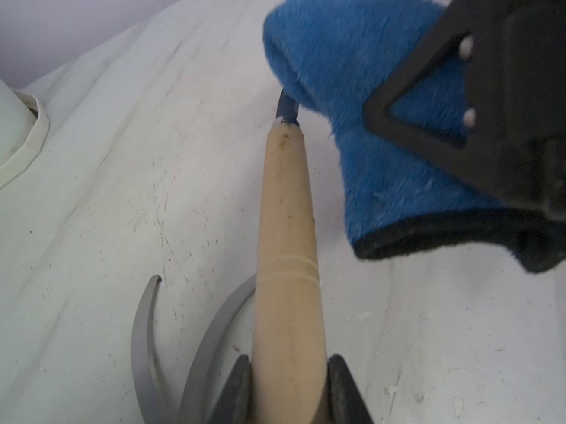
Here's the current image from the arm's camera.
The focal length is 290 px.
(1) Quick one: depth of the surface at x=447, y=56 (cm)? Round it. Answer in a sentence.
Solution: It's roughly 11 cm from the lens.
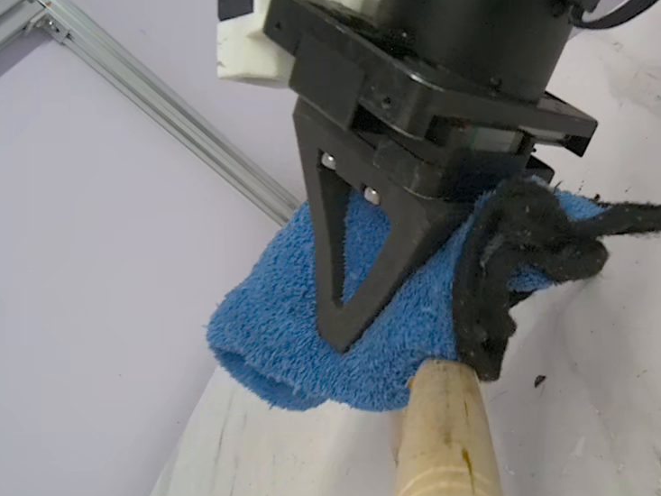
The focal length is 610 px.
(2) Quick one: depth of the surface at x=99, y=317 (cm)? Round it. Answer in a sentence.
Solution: It's roughly 73 cm from the lens.
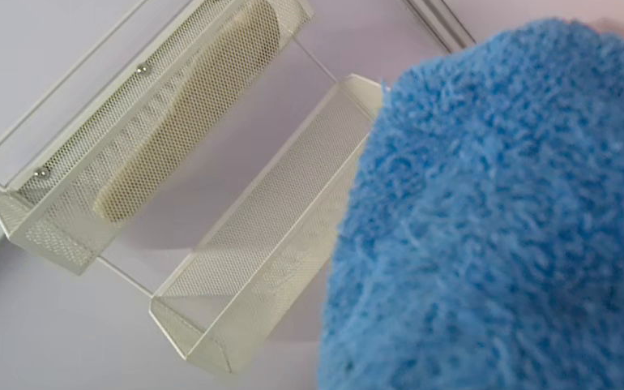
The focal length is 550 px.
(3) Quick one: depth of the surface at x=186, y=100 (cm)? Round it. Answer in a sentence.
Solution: It's roughly 55 cm from the lens.
